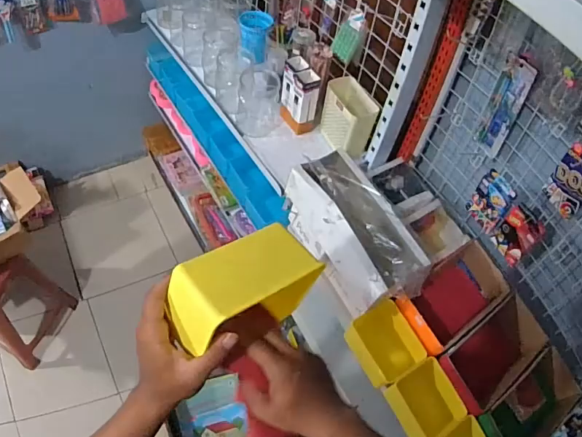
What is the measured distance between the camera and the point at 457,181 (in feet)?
3.597

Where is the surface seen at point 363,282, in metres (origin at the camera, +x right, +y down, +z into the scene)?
(0.142, 0.124, 0.858)

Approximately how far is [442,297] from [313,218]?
38.3 centimetres

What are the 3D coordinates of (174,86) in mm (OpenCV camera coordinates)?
(-373, -427, 1375)

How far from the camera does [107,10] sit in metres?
1.261

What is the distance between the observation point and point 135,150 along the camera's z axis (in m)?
1.971

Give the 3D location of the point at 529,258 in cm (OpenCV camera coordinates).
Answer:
(57.1, 11.4, 95.8)

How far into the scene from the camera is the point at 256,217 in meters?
1.187

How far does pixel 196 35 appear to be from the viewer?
1.125 m

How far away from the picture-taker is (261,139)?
111.0 centimetres

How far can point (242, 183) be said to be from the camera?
1.202 metres

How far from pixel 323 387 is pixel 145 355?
0.188m

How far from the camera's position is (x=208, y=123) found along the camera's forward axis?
1.311 m

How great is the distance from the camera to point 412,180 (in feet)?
3.882

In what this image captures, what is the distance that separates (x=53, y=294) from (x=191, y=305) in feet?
4.526
